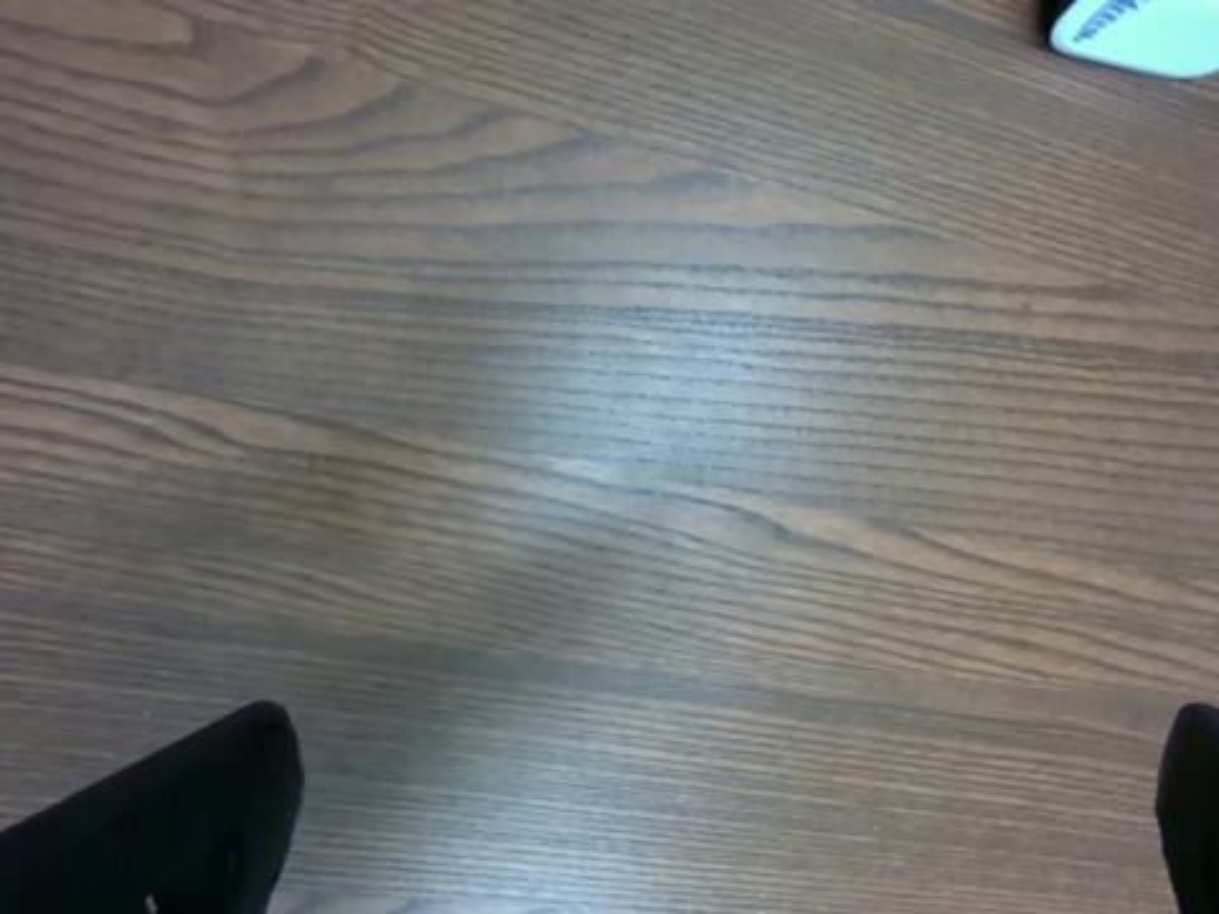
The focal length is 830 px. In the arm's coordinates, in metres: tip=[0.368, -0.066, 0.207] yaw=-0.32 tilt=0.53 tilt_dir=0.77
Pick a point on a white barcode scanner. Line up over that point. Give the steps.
White barcode scanner: at (1182, 39)
Going straight down, the gripper lands at: (557, 552)
Error right in the image: about 0.241 m
Error up in the image: about 0.206 m
Image right, in the arm's axes = (cos(yaw), sin(yaw)) = (cos(-0.32), sin(-0.32)) = (0.949, -0.315)
Image up, in the arm's axes = (-sin(yaw), cos(yaw)) = (0.315, 0.949)
Move = error right * image right + error up * image up = 0.241 * (0.949, -0.315) + 0.206 * (0.315, 0.949) = (0.294, 0.120) m
New position = tip + move = (0.368, -0.066) + (0.294, 0.120) = (0.662, 0.054) m
Length of the move = sqrt(0.294^2 + 0.120^2) = 0.318 m
Lined up already (within 0.02 m)? 0.318 >= 0.02, so no
